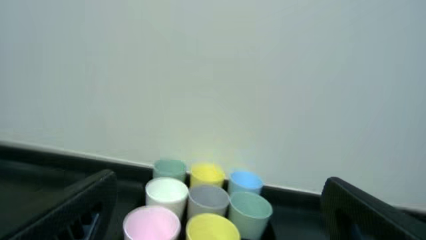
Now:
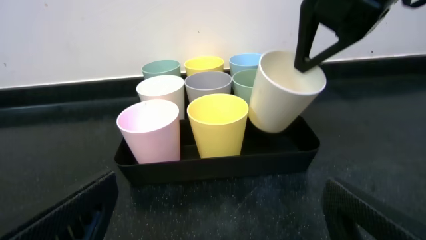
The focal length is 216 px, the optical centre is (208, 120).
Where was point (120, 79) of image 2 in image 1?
[129, 163]
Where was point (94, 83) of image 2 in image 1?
[105, 160]
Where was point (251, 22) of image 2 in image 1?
[254, 149]
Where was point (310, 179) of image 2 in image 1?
out of view
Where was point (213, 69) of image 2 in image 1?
[215, 182]
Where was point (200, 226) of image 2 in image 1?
out of view
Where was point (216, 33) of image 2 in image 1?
[224, 149]
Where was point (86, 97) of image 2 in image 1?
[93, 170]
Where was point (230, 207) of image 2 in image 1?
out of view
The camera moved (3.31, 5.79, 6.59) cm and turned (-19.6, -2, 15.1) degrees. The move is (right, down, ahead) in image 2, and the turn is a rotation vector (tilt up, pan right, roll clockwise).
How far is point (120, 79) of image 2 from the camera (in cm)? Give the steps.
Same point in image 1: (129, 163)
Lens distortion: small
Without the rotation = (129, 163) rotated by (19.6, 2, -15.1) degrees = (143, 107)
Parallax in y = 107 - 79 = 28 px
Pixels from centre = 107 - 120 = -13 px
Depth = (focal length * move down - pixels from centre * move ahead) / parallax = (216 * 5.79 - (-13) * 6.59) / 28 = (1250.64 - (-85.67)) / 28 = 1336.31 / 28 = 47.7 cm
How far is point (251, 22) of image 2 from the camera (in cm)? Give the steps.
Same point in image 1: (254, 149)
Lens distortion: small
Without the rotation = (254, 149) rotated by (19.6, 2, -15.1) degrees = (259, 60)
Parallax in y = 60 - 22 = 38 px
Pixels from centre = 60 - 120 = -60 px
Depth = (focal length * move down - pixels from centre * move ahead) / parallax = (216 * 5.79 - (-60) * 6.59) / 38 = (1250.64 - (-395.4)) / 38 = 1646.04 / 38 = 43.3 cm
